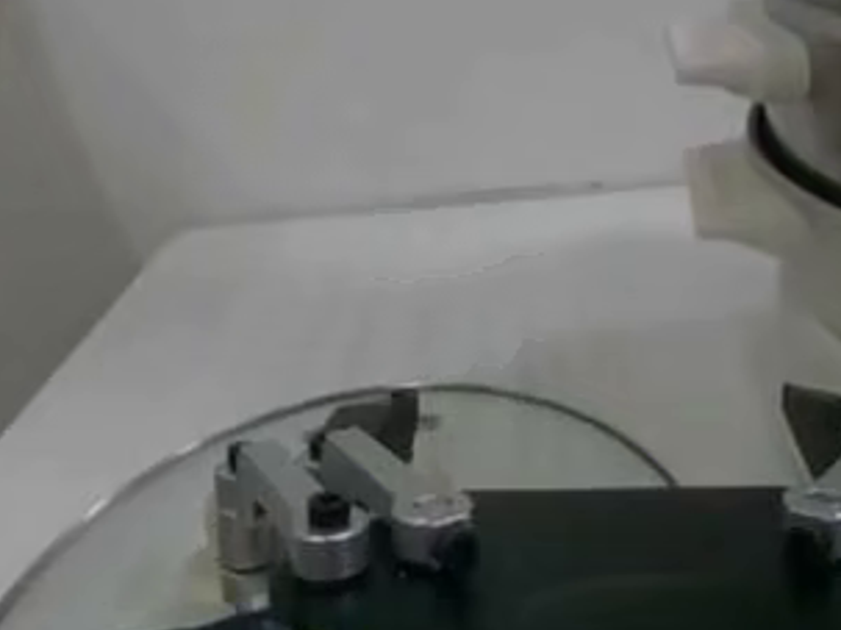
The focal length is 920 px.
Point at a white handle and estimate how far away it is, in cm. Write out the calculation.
Position in the image: (742, 54)
Opposite edges: (670, 51), (806, 51)
Apparent size = 806 - 670 = 136 px
True size: about 5.0 cm
Depth = focal length * true size / apparent size = 920 * 5.0 / 136 = 33.8 cm
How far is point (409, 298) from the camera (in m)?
0.579
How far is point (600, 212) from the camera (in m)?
0.677
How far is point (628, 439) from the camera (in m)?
0.422
